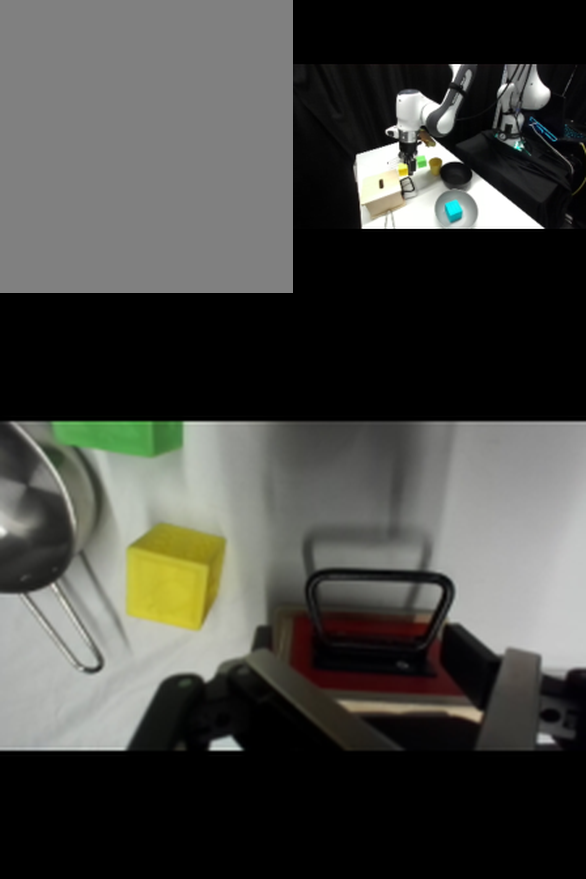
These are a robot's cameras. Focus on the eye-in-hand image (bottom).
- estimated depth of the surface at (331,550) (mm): 265
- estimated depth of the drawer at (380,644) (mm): 244
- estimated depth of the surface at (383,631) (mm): 269
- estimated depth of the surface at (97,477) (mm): 243
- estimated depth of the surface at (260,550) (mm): 267
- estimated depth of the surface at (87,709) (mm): 363
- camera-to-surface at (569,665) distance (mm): 312
